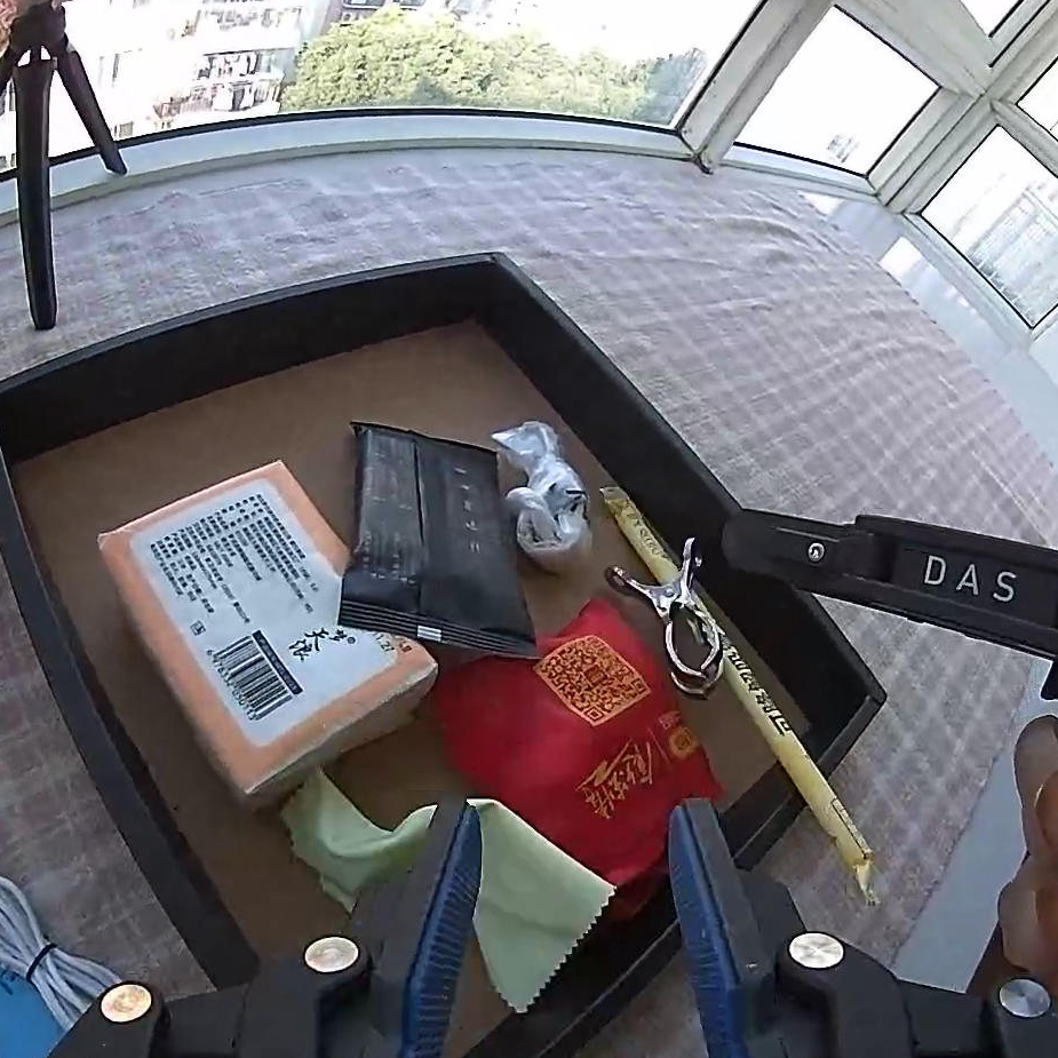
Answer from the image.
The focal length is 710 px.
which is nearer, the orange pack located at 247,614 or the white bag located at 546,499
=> I'd say the orange pack.
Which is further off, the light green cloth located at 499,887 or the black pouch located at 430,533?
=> The black pouch, by depth.
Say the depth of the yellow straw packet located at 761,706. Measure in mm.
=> Roughly 324 millimeters from the viewpoint.
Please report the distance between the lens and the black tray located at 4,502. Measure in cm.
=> About 19.9 centimeters from the camera.
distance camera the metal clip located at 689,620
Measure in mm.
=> About 339 millimeters.
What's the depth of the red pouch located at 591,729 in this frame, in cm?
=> 26.4 centimeters from the camera.
